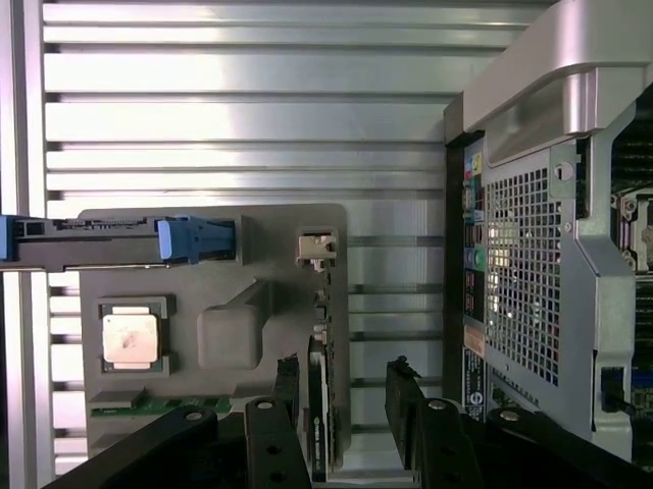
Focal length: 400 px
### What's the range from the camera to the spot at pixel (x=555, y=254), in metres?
0.197 metres.

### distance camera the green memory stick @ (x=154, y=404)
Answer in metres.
0.314 metres.

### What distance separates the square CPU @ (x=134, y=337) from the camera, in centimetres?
31.1 centimetres.

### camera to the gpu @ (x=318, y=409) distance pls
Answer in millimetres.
256 millimetres.

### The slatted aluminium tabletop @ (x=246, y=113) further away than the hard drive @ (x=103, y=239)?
Yes.

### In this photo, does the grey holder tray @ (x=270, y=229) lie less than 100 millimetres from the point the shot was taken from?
No.

